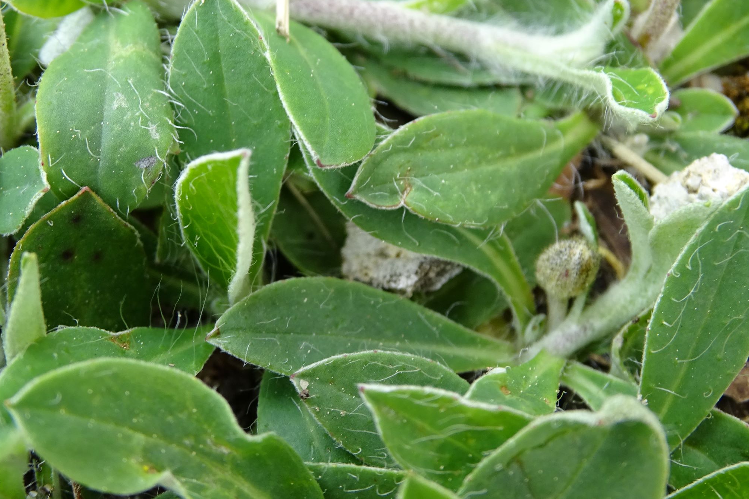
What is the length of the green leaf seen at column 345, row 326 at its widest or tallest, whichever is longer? About 2.9 centimeters
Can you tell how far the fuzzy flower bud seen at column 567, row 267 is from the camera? About 10.3 centimeters
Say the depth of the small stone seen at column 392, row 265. About 11.0 centimeters
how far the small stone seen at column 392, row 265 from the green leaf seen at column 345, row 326 About 1.2 centimeters
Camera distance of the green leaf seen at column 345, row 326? About 10.0 centimeters
